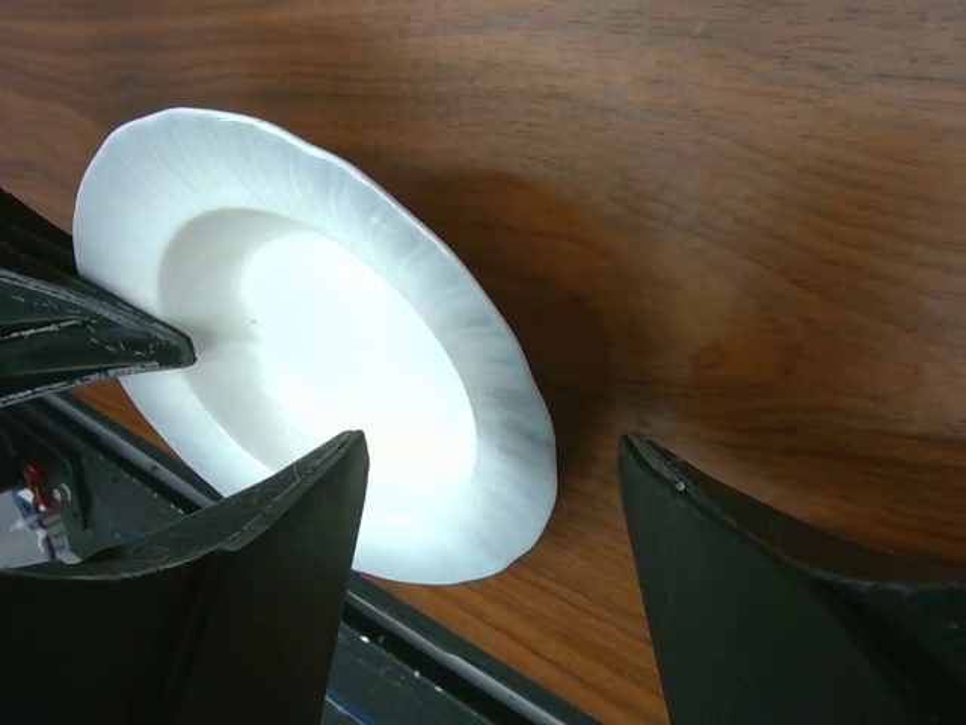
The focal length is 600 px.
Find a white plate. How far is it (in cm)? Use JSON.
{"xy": [334, 317], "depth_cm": 21.0}
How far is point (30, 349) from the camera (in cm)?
20.9
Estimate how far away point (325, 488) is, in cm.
11.2
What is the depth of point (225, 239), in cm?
19.5
